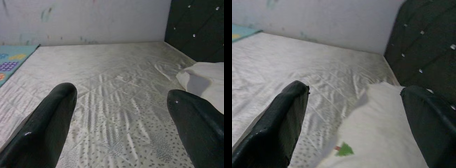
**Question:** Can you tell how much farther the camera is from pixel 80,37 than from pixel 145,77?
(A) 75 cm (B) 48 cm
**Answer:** B

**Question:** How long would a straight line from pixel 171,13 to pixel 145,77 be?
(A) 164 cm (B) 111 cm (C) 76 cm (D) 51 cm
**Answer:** C

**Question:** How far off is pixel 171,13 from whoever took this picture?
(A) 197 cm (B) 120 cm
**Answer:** B

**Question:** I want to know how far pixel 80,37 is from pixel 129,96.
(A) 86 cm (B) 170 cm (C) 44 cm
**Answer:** A

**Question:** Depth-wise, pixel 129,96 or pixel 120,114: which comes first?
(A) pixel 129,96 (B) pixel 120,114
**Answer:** B

